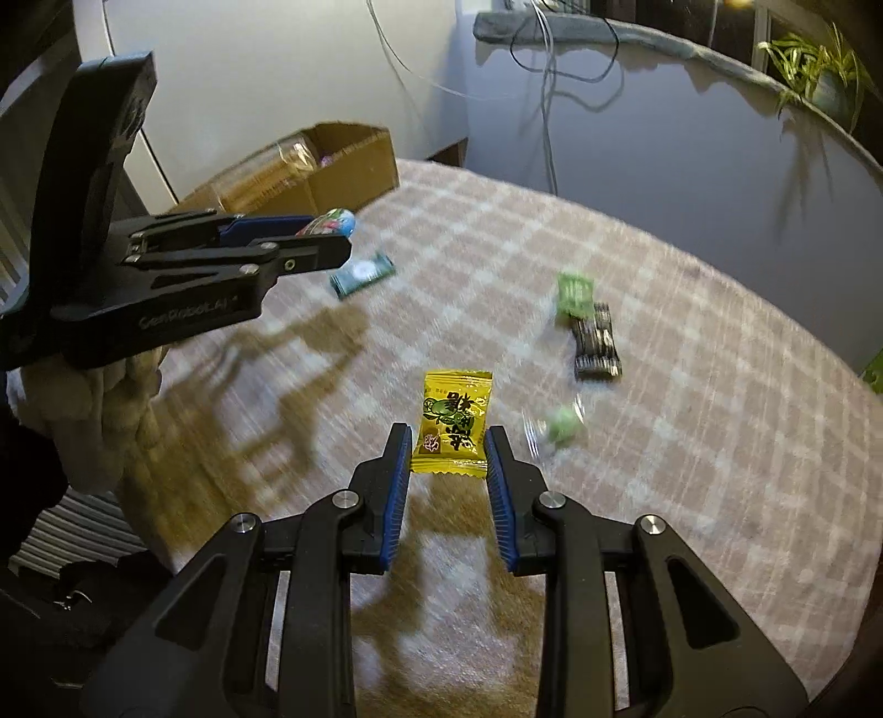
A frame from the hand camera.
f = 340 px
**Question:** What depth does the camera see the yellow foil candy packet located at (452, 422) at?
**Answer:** ~12.0 cm

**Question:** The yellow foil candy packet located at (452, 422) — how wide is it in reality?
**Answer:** ~2.3 cm

